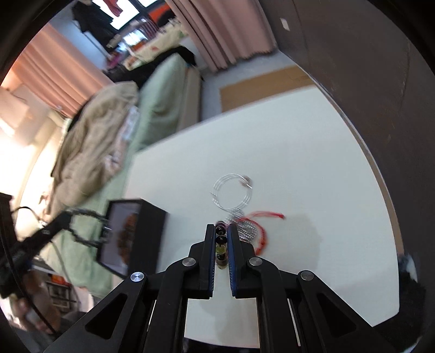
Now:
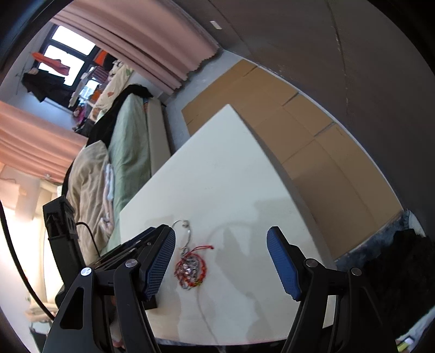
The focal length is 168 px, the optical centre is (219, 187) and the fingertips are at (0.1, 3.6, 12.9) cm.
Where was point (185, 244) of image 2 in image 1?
[240, 205]
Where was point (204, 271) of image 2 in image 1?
[263, 246]
